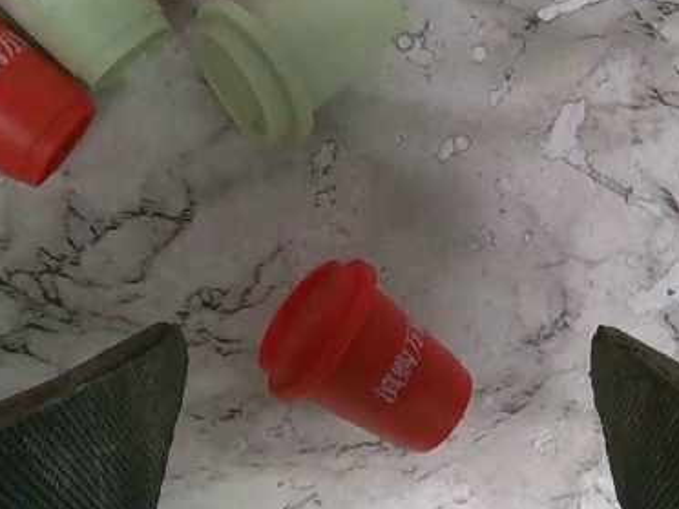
Prompt: Camera-to-red coffee capsule at (344,351) range? Measure in millimetres. Leave out the unit.
Response: 147

